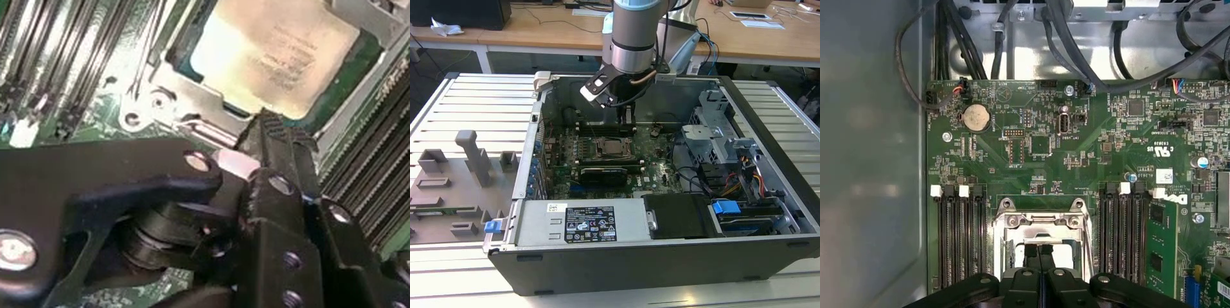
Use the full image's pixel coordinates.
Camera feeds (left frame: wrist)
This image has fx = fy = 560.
[request] distance camera the point at [205, 9]
Report lengths in centimetres. Digits only.
[reply] 17.1
[request] distance camera the point at [205, 202]
Report lengths in centimetres. Digits only.
[reply] 11.0
[request] distance camera the point at [72, 14]
Report lengths in centimetres. Digits only.
[reply] 17.7
[request] distance camera the point at [321, 208]
Report lengths in centimetres. Digits only.
[reply] 12.5
[request] distance camera the point at [385, 244]
Report lengths in centimetres. Digits only.
[reply] 21.5
[request] distance camera the point at [272, 17]
Report lengths in centimetres. Digits only.
[reply] 16.9
